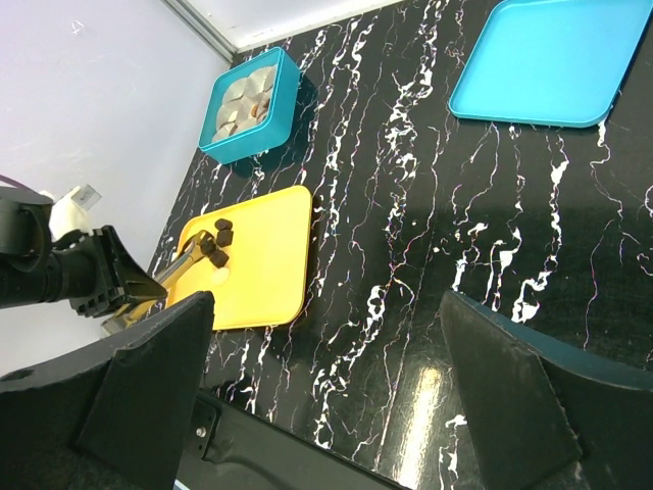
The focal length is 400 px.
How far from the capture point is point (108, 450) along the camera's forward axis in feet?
0.263

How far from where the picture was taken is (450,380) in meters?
0.417

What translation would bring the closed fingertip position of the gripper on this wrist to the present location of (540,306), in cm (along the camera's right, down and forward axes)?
(21.0, 3.8, 24.6)

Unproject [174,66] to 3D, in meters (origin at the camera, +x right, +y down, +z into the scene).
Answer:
(-0.347, -0.407, 0.884)

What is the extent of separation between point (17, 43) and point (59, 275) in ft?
1.629

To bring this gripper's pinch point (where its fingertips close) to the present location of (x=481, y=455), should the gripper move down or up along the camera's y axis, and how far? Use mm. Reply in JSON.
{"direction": "down", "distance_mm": 39}

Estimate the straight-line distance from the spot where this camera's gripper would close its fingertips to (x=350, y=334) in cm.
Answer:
36.5

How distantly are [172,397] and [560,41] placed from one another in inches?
22.67

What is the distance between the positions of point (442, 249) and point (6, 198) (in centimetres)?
44.8

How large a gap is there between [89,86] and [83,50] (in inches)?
2.48

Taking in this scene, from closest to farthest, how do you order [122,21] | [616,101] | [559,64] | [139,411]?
1. [139,411]
2. [616,101]
3. [559,64]
4. [122,21]

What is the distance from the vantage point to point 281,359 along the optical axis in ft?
1.798

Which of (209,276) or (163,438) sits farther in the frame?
(209,276)

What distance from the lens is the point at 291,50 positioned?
32.13 inches

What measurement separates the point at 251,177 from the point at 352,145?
0.214 metres

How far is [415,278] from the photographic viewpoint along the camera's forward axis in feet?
1.576

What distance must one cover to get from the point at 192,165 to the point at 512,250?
68.7 centimetres

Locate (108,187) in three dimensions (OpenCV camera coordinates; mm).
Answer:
(-448, -125, 800)

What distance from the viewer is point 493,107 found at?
0.501 m

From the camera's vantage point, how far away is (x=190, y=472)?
55.8 cm

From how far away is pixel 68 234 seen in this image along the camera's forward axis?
0.466 m

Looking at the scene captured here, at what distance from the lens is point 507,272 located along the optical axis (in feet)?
1.392

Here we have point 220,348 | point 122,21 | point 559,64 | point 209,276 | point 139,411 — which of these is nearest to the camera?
point 139,411

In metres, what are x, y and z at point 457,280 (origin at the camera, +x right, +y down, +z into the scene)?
(0.144, 0.035, 0.452)

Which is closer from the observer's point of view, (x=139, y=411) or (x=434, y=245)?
(x=139, y=411)

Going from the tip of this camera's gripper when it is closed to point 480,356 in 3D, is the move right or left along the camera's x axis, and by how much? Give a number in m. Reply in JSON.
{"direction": "right", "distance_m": 0.044}
